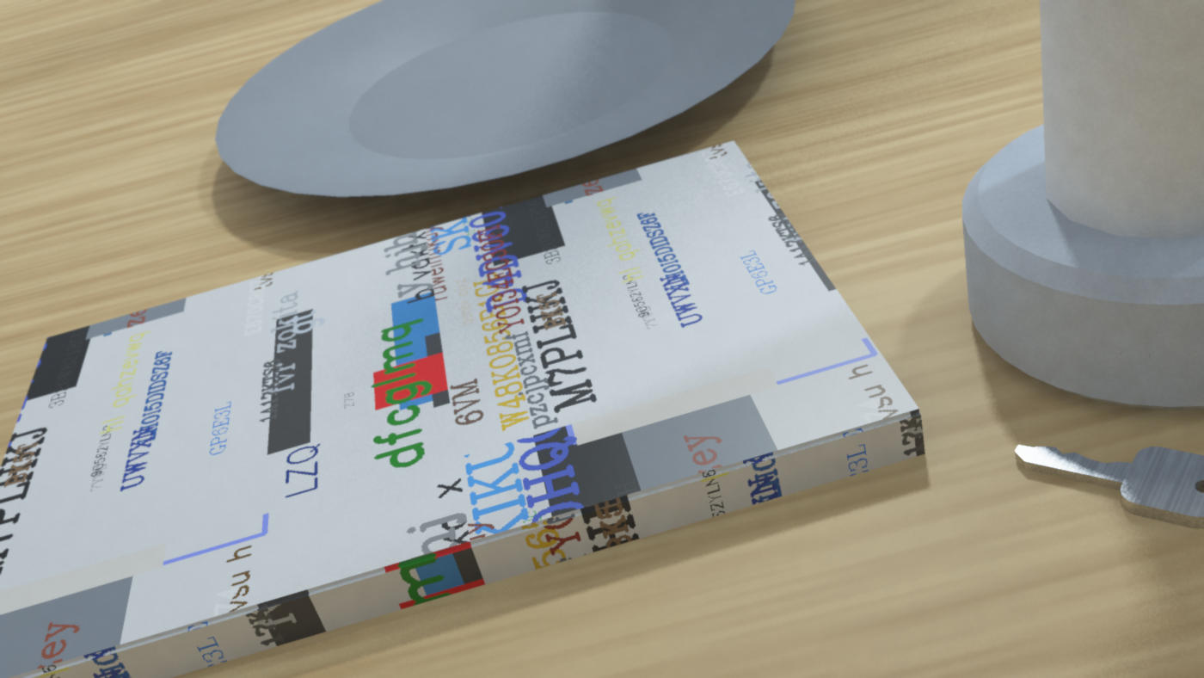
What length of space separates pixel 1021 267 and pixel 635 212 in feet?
0.442

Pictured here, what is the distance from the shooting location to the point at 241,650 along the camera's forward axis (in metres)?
0.285

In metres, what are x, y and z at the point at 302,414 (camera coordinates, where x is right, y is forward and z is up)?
(-0.079, 0.338, -0.020)

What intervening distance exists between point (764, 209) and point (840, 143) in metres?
0.066

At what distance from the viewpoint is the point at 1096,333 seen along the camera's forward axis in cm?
27.8

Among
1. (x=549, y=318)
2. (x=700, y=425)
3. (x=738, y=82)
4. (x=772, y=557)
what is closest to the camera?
(x=772, y=557)

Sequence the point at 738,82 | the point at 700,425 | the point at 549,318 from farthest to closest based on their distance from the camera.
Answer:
the point at 738,82 > the point at 549,318 > the point at 700,425

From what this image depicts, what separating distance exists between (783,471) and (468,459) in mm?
75

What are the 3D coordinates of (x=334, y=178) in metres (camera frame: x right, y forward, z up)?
(-0.096, 0.458, 0.057)

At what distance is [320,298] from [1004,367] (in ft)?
0.657

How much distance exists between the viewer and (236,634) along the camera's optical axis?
282 millimetres

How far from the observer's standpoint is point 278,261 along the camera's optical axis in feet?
1.458

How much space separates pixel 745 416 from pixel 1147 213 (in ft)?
0.321

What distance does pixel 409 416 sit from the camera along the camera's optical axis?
1.072ft

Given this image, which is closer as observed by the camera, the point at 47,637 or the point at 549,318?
the point at 47,637

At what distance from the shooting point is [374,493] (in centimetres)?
30.3

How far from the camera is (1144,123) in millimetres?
266

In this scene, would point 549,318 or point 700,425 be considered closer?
point 700,425

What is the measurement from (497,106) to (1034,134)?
23.7cm

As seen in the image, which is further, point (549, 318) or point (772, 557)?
point (549, 318)

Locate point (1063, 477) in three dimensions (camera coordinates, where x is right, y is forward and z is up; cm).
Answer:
(9.9, 27.5, -3.0)

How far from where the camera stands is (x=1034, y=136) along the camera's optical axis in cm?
32.8

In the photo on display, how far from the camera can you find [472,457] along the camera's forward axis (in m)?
0.307
